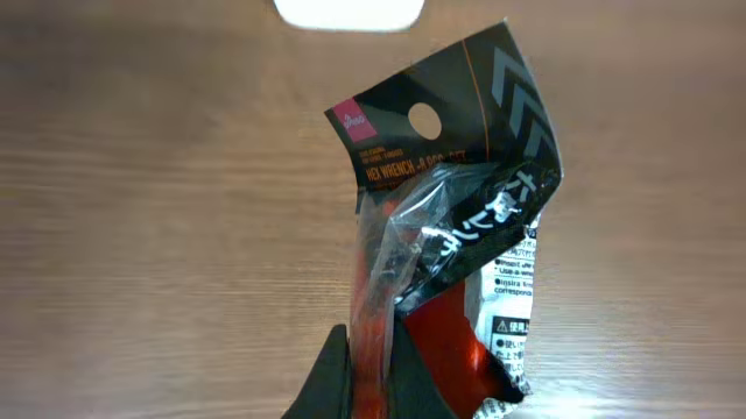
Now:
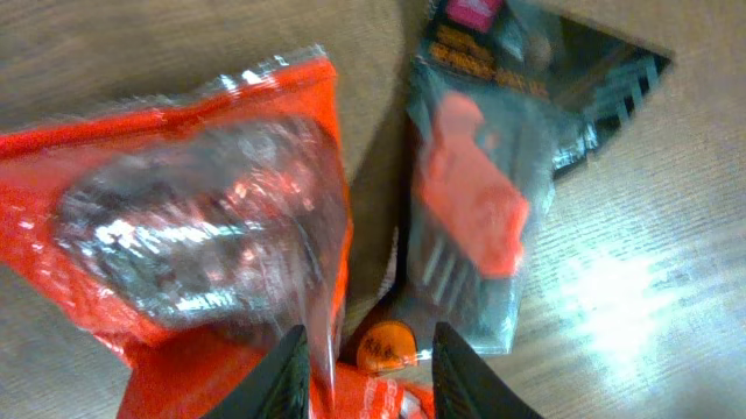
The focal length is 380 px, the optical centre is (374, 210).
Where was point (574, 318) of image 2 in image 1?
[535, 416]
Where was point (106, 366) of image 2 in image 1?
[288, 341]
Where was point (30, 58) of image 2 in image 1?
[326, 181]
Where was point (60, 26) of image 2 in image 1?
[345, 171]
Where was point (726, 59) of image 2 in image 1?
[658, 302]
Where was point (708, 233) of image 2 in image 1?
[626, 396]
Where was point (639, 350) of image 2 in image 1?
out of view
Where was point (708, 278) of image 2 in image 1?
out of view
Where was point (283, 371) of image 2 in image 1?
on the gripper
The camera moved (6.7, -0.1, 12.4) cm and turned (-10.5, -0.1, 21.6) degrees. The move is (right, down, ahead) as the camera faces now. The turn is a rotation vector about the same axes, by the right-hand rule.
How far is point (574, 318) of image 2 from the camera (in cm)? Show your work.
Same point in image 1: (535, 416)
Lens distortion: small
Corrected for the turn = (535, 416) rotated by (10.5, 0.1, -21.6) degrees = (574, 268)
Parallax in y = 268 − 318 = -50 px
Pixels from centre = 268 − 210 = 58 px
Depth = (focal length × move down − pixels from centre × move ahead) / parallax = (380 × (-0.1) − 58 × 12.4) / (-50) = (-38 − 719.2) / (-50) = -757.2 / (-50) = 15.1 cm
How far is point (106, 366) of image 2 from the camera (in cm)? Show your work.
Same point in image 1: (288, 341)
Lens distortion: small
Corrected for the turn = (288, 341) rotated by (10.5, 0.1, -21.6) degrees = (332, 289)
Parallax in x = 332 − 106 = 226 px
Pixels from centre = 332 − 374 = -42 px
Depth = (focal length × move right − pixels from centre × move ahead) / parallax = (380 × 6.7 − (-42) × 12.4) / 226 = (2546 − (-520.8)) / 226 = 3066.8 / 226 = 13.6 cm
